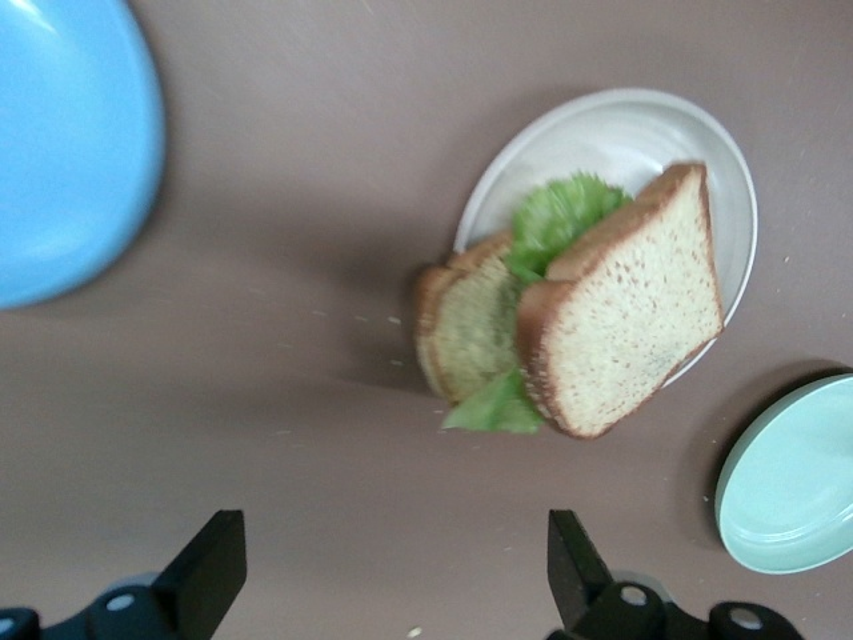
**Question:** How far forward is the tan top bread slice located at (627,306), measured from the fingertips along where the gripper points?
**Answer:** approximately 3.8 in

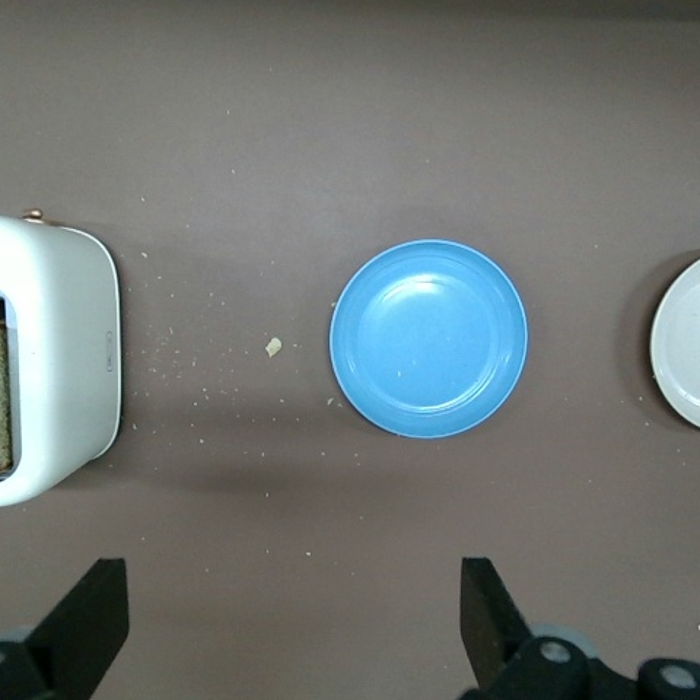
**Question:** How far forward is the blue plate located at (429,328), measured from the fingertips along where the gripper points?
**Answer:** approximately 16.5 in

